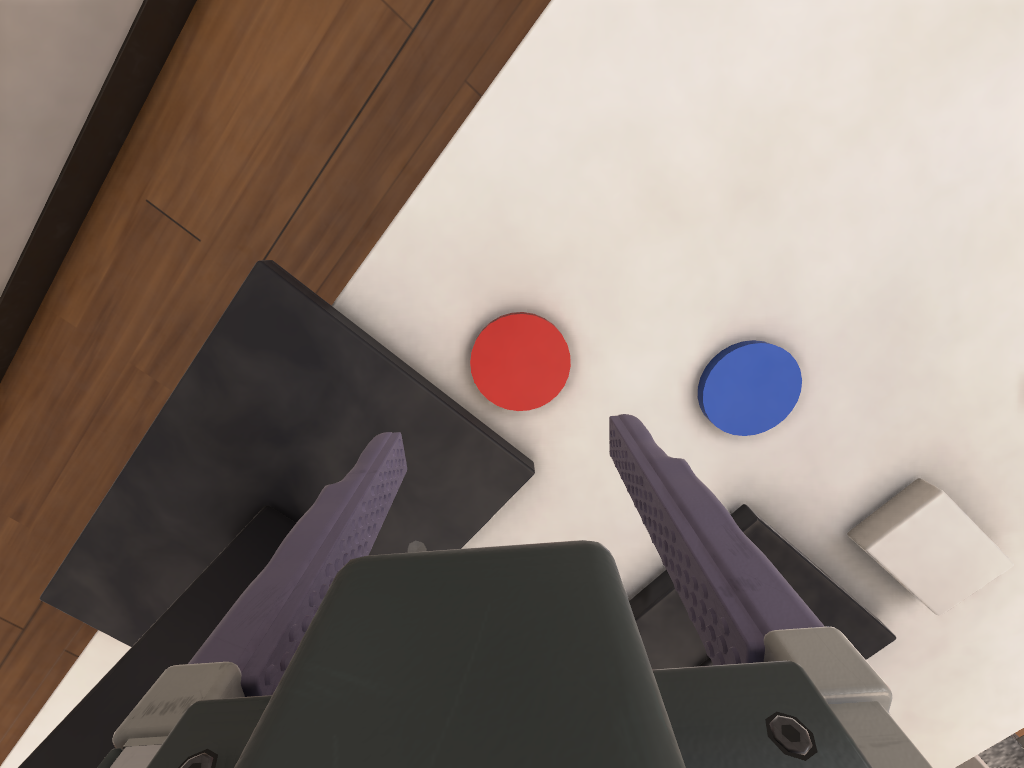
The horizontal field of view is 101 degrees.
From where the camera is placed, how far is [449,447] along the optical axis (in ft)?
0.86

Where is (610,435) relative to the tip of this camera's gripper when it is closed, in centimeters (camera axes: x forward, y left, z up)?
(-0.7, -4.0, 0.4)

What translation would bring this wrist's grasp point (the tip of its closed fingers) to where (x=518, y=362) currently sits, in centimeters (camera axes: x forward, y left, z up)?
(8.5, -0.6, 3.6)

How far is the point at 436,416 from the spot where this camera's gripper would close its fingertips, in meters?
0.10

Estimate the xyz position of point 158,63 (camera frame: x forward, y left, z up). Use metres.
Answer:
(0.839, 0.701, 0.636)

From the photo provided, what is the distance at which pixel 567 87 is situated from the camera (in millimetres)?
216

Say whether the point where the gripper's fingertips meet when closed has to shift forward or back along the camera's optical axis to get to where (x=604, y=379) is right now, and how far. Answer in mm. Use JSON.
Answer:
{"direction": "forward", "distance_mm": 97}

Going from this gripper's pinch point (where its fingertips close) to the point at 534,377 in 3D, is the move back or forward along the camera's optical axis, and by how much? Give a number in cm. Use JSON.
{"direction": "forward", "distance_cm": 8.8}

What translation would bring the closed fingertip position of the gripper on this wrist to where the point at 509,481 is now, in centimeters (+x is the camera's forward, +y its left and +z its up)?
(10.2, -0.1, -3.9)

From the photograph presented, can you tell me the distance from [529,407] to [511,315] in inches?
2.27

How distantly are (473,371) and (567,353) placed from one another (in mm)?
57

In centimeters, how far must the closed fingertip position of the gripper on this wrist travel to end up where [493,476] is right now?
10.7

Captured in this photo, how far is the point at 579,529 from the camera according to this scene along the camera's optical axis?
0.30 meters

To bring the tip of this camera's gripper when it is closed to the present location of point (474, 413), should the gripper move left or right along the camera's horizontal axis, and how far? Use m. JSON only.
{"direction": "left", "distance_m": 0.022}

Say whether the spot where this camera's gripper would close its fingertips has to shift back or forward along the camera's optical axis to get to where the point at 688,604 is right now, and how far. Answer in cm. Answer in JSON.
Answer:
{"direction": "back", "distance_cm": 7.3}

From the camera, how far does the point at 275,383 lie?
24.8 cm

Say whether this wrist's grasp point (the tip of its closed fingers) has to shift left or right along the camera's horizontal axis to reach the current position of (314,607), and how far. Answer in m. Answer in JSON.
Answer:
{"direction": "left", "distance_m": 0.040}

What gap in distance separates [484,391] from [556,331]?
0.185ft

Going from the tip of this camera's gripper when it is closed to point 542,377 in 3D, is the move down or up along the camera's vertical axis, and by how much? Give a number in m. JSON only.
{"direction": "up", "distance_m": 0.027}

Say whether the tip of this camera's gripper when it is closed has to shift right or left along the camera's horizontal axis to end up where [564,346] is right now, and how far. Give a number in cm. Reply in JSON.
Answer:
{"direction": "right", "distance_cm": 3.3}
